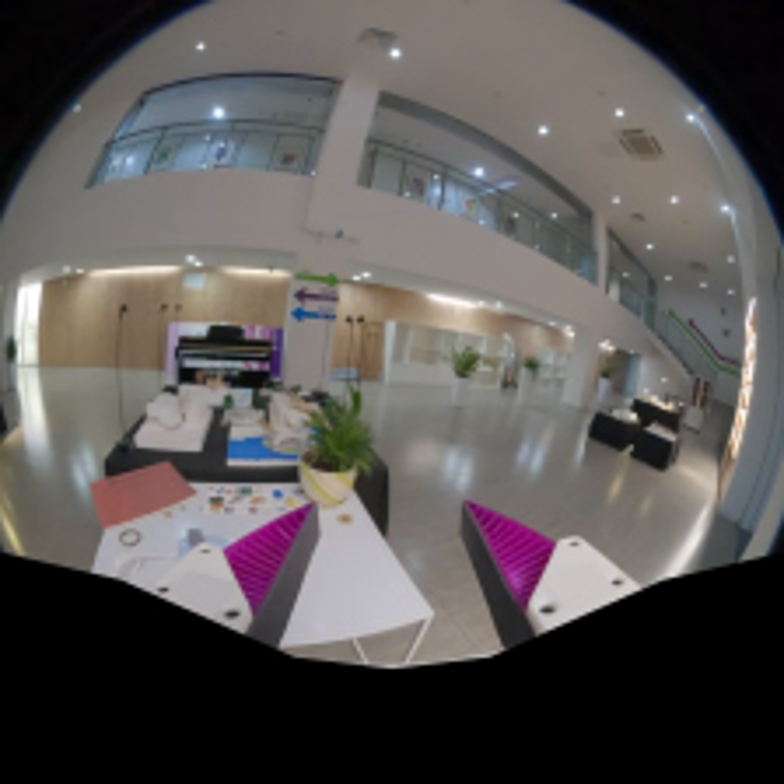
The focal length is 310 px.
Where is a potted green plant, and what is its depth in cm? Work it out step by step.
Position in the image: (337, 449)
Opposite edges: (321, 411), (349, 494)
Size in the image = sqrt((349 - 321)^2 + (494 - 411)^2) = 88 px
Actual size: about 26.1 cm
Depth = focal length * actual size / size in the image = 310 * 26.1 / 88 = 91.9 cm
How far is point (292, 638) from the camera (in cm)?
40.6
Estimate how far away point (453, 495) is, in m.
2.57
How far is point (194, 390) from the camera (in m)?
1.54
